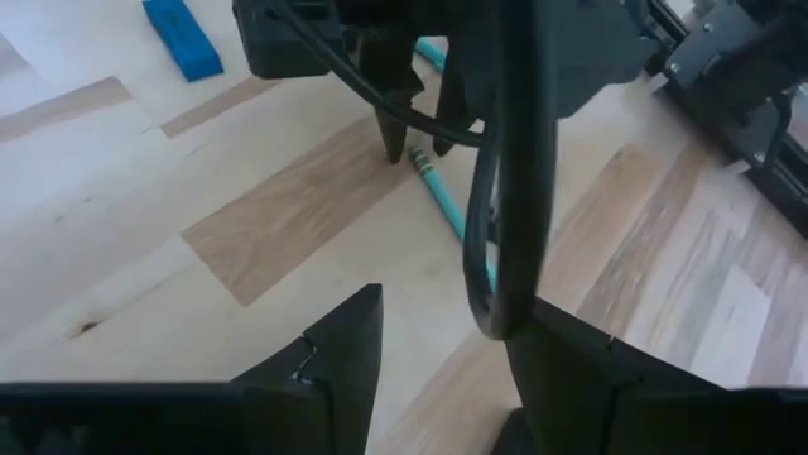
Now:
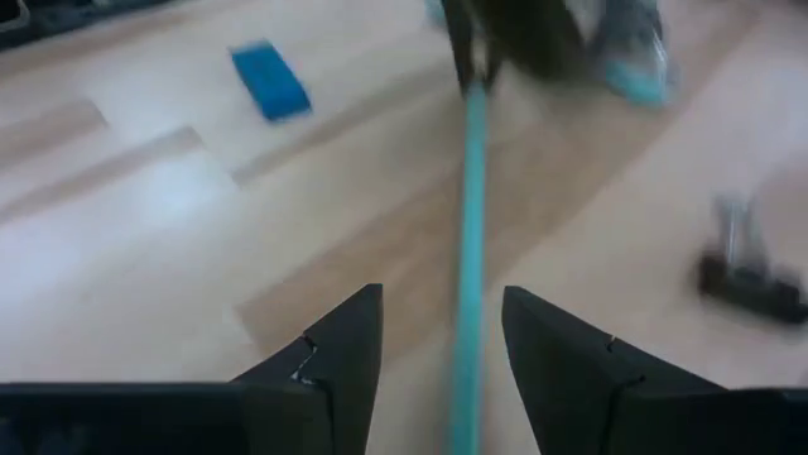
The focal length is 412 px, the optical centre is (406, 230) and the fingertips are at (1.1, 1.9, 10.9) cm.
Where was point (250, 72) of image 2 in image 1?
[166, 30]
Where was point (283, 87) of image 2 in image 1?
[199, 50]
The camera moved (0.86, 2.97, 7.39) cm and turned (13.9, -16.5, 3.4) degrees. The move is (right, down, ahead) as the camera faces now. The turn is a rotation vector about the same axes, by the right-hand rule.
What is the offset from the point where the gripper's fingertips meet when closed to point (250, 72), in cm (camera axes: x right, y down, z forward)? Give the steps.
Match in image 1: (166, 30)
Lens distortion: small
With the camera's turn undone = (166, 30) rotated by (-13.9, 16.5, -3.4) degrees = (310, 166)
Parallax in y = 166 − 72 = 94 px
Pixels from centre = 166 − 230 = -64 px
Depth = (focal length × move down − pixels from centre × move ahead) / parallax = (412 × 2.97 − (-64) × 7.39) / 94 = (1223.64 − (-472.96)) / 94 = 1696.6 / 94 = 18.0 cm
Right of the camera = (x − centre x) × depth / focal length = (250 − 406) × 18.0 / 412 = -6.8 cm
Down from the camera = (y − centre y) × depth / focal length = (72 − 230) × 18.0 / 412 = -6.9 cm
From the fingertips = (right, down, depth) − fingertips = (-6.8, -6.9, 18.0) − (1.1, 1.9, 10.9) = (-7.9, -8.8, 7.1) cm
Between the fingers? no
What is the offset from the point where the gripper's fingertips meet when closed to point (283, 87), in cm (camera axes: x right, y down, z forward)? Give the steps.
Match in image 1: (199, 50)
Lens distortion: small
With the camera's turn undone = (199, 50) rotated by (-13.9, 16.5, -3.4) degrees = (335, 178)
Parallax in y = 178 − 87 = 91 px
Pixels from centre = 178 − 230 = -52 px
Depth = (focal length × move down − pixels from centre × move ahead) / parallax = (412 × 2.97 − (-52) × 7.39) / 91 = (1223.64 − (-384.28)) / 91 = 1607.92 / 91 = 17.7 cm
Right of the camera = (x − centre x) × depth / focal length = (283 − 406) × 17.7 / 412 = -5.3 cm
Down from the camera = (y − centre y) × depth / focal length = (87 − 230) × 17.7 / 412 = -6.1 cm
From the fingertips = (right, down, depth) − fingertips = (-5.3, -6.1, 17.7) − (1.1, 1.9, 10.9) = (-6.4, -8.0, 6.8) cm
Between the fingers? no
